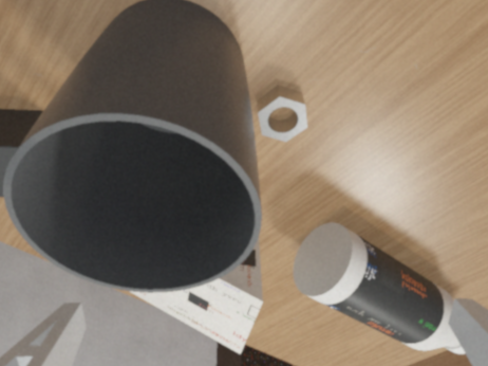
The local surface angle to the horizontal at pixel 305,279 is 90 degrees.
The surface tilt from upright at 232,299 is 64 degrees.
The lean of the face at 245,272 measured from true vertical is 0 degrees.
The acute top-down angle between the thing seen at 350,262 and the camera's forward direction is 49 degrees.
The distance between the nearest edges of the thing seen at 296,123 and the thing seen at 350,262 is 84 millimeters.
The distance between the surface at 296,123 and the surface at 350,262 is 99 millimeters.
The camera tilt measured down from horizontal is 49 degrees.
